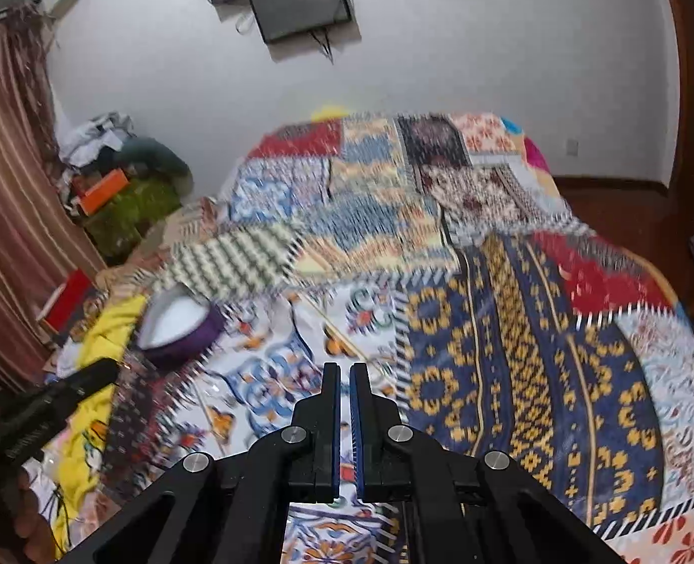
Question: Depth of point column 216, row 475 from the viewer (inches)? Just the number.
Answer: 2.3

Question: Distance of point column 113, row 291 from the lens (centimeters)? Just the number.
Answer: 76.8

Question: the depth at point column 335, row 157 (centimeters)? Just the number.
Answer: 68.2

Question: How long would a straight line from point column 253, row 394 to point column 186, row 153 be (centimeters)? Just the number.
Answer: 168.7

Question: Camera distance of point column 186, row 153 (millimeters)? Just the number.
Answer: 1473

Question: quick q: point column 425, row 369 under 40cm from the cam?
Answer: Yes.

